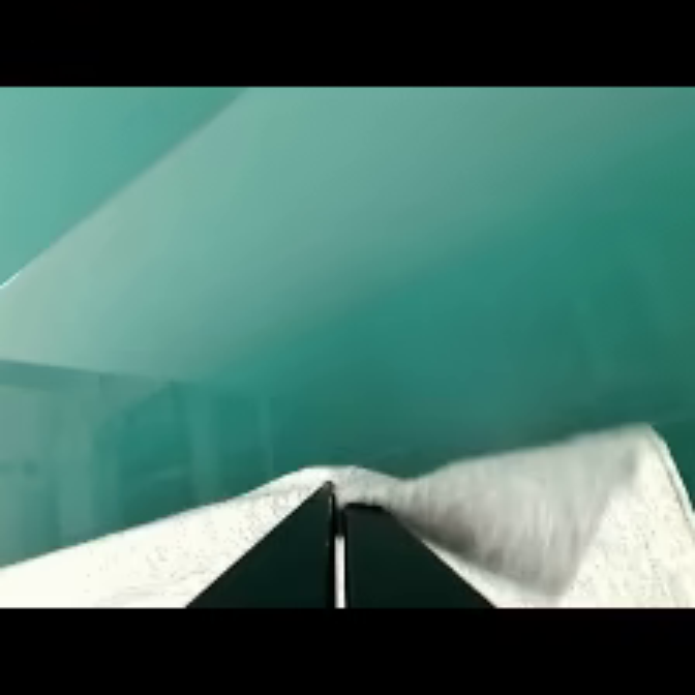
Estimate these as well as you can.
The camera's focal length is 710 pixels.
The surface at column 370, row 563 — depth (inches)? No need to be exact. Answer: 5
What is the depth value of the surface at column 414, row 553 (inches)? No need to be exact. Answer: 5
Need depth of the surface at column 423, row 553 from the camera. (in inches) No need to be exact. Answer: 5
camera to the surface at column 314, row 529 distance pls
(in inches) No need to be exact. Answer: 5
